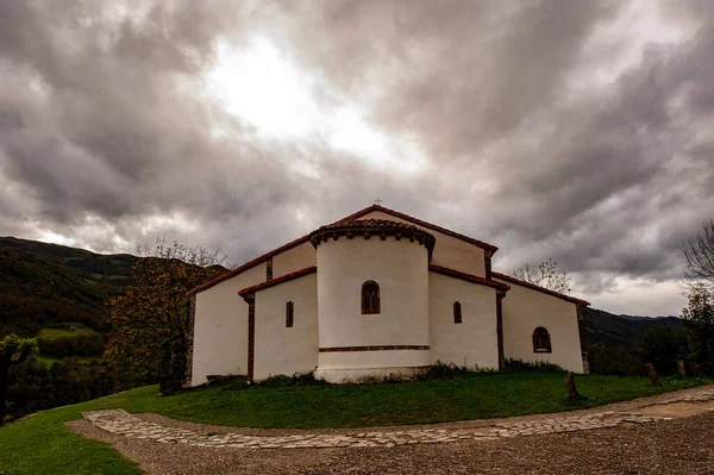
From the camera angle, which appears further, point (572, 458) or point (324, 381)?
point (324, 381)

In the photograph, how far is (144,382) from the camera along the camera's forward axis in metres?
35.0

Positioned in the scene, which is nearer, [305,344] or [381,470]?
[381,470]

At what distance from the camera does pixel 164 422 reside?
1472 cm

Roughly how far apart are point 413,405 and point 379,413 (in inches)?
47.7

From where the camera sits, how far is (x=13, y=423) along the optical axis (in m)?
19.1

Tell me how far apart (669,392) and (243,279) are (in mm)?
19133

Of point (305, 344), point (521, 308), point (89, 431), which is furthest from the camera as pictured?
point (521, 308)

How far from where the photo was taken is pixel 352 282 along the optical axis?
18.9 meters

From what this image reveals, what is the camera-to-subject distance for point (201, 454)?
976 cm

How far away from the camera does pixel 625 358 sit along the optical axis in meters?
35.9

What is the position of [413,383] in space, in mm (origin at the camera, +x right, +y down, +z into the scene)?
(2110, 5464, 17078)

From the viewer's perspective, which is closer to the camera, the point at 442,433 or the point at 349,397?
the point at 442,433

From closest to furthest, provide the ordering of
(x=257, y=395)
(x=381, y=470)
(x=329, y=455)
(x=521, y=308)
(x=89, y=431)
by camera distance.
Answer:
(x=381, y=470) < (x=329, y=455) < (x=89, y=431) < (x=257, y=395) < (x=521, y=308)

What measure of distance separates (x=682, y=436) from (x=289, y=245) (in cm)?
1896

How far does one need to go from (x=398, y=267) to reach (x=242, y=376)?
1002cm

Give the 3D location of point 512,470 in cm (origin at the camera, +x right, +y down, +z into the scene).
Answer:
(244, 366, 718)

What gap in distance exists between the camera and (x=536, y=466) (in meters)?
7.35

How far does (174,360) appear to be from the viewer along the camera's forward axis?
75.7 ft

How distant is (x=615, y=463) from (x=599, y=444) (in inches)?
55.7

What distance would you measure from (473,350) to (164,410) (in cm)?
1263

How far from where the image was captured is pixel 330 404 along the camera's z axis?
14734 mm

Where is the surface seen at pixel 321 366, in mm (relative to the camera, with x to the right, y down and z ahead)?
(-1437, 5263, 18734)
